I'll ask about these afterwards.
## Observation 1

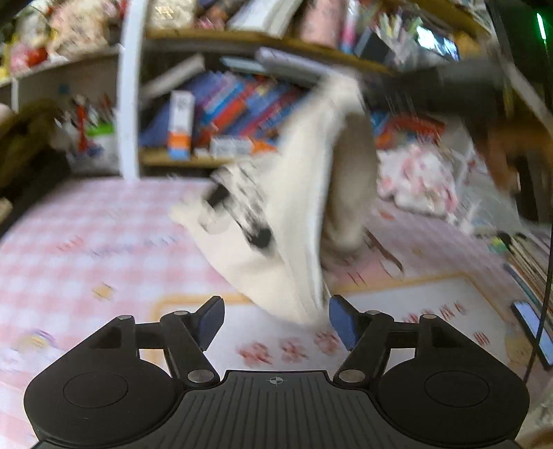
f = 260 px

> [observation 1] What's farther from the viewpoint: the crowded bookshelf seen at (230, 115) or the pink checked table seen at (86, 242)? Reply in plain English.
I think the crowded bookshelf.
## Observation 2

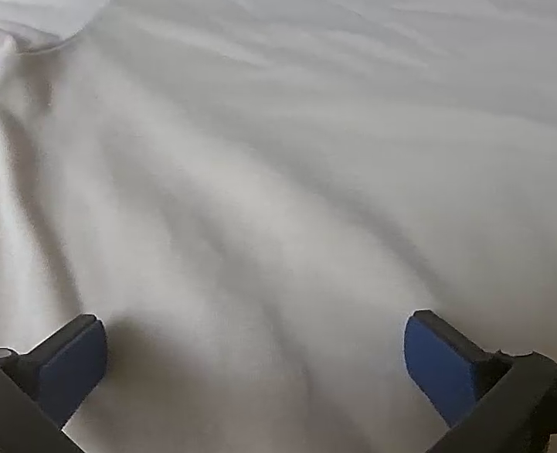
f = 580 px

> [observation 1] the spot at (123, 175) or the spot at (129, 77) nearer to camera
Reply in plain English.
Closer: the spot at (129, 77)
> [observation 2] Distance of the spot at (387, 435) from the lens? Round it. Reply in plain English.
That's 0.14 m.
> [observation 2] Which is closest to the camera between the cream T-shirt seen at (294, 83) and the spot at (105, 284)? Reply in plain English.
The spot at (105, 284) is the nearer one.
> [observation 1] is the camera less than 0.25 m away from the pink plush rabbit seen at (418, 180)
no
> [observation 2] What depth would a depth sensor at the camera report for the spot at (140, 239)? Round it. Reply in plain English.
Around 0.18 m.
